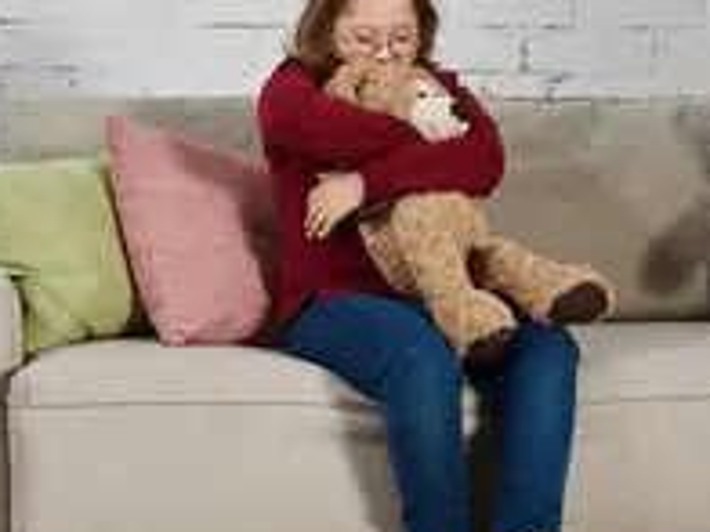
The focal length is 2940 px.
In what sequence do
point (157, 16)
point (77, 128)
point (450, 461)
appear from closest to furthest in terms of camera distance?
point (450, 461) → point (77, 128) → point (157, 16)

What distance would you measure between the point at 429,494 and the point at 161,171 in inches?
28.3

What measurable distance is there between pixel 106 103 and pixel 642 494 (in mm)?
1029

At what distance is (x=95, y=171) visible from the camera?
416 cm

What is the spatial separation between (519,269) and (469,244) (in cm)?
8

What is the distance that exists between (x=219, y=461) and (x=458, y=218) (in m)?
0.46

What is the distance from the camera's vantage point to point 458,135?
3.93 m

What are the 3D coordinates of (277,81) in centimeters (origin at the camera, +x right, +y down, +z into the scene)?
(-10, -25, 393)

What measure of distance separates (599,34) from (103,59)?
91 centimetres

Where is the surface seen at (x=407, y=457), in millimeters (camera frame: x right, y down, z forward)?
(64, 236, 3613)

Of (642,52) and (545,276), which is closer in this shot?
(545,276)

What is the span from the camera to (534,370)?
367cm

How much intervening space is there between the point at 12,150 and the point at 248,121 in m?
0.35

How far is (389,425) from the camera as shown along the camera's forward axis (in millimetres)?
3641

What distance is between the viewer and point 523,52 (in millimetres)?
5378

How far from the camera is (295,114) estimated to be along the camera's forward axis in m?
3.87

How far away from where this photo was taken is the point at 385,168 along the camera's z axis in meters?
3.88

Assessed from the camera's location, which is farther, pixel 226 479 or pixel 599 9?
pixel 599 9

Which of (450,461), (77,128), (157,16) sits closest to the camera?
(450,461)

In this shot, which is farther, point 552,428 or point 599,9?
point 599,9

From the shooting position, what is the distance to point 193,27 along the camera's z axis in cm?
526

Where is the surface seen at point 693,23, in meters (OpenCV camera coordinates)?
(0.62, -0.45, 5.44)

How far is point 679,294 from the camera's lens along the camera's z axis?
14.4 ft
